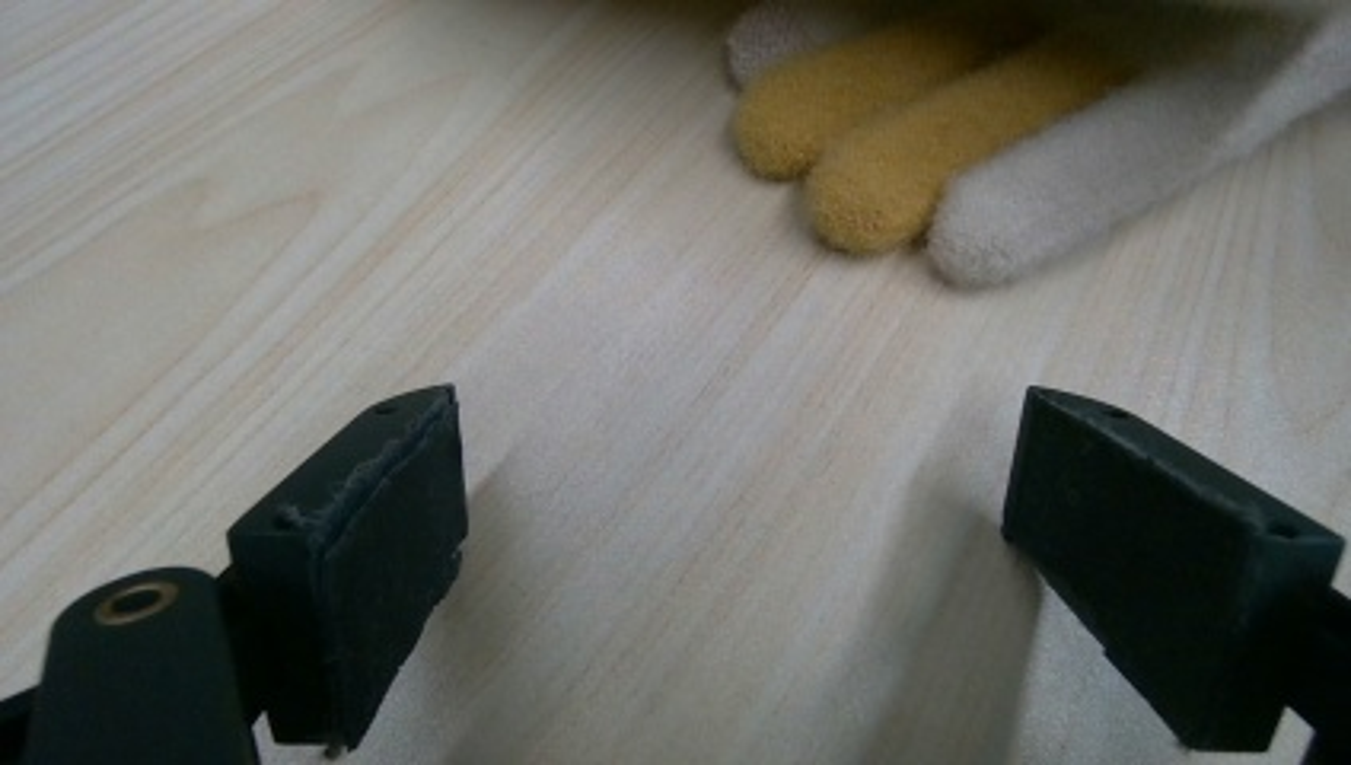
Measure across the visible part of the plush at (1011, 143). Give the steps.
Actual size: about 10.0 cm
Opposite edges: (737, 143), (1263, 143)
Size in the image = 1263 - 737 = 526 px
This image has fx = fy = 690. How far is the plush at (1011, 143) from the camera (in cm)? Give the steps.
Distance = focal length * actual size / size in the image = 690 * 10.0 / 526 = 13.1 cm
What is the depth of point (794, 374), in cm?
11.5
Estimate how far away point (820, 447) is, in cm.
10.9
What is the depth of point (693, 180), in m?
0.14
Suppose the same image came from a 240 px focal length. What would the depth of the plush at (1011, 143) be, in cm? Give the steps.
Distance = focal length * actual size / size in the image = 240 * 10.0 / 526 = 4.6 cm
